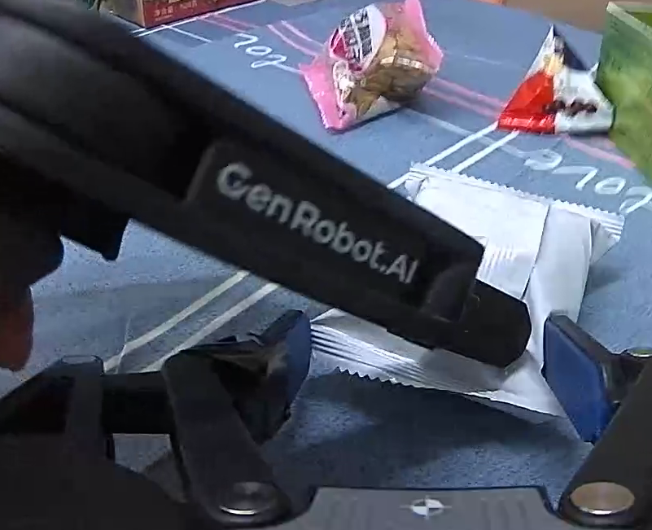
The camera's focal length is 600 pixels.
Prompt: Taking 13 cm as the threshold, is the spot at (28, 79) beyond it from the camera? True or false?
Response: False

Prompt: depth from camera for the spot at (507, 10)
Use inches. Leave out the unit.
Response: 18.7

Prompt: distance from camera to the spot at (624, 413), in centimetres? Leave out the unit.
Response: 7.4

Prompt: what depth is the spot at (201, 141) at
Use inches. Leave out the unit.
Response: 2.5

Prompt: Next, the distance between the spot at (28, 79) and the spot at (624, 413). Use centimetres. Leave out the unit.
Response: 8.2

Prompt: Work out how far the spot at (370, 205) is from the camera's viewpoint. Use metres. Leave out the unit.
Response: 0.077

